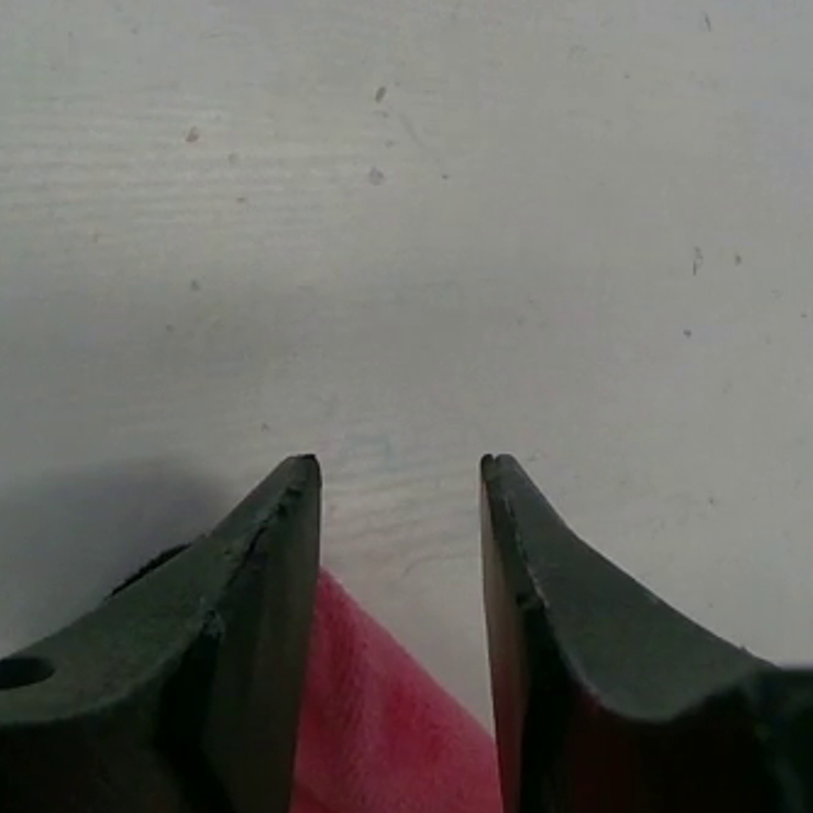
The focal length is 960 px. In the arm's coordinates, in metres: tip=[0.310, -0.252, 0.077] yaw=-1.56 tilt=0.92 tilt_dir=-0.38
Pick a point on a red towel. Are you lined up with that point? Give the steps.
Red towel: pixel (369, 765)
Spot straight below the gripper: (277, 421)
Offset right in the picture ≈ 0.010 m
Offset up in the picture ≈ -0.066 m
Picture right, in the arm's axes = (cos(yaw), sin(yaw)) = (cos(-1.56), sin(-1.56)) = (0.011, -1.000)
Picture up, in the arm's axes = (-sin(yaw), cos(yaw)) = (1.000, 0.011)
Move = offset right · picture right + offset up · picture up = 0.010 · (0.011, -1.000) + (-0.066) · (1.000, 0.011) = (-0.066, -0.011) m
Target = tip + move = (0.310, -0.252) + (-0.066, -0.011) = (0.244, -0.263) m
Length of the move = √((-0.066)² + (-0.011)²) = 0.067 m
Lined up (within 0.02 m)? 0.067 ≥ 0.02, so no
